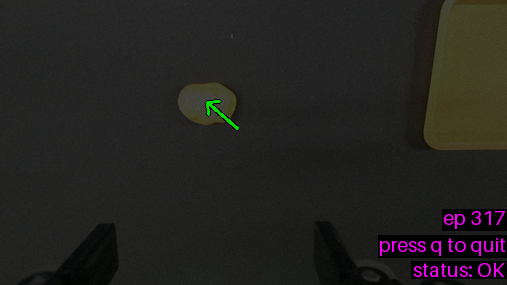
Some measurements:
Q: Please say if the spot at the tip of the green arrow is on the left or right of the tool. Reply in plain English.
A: Left, that's it.
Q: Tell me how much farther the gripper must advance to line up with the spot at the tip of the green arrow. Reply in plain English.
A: It's 14.5 inches.
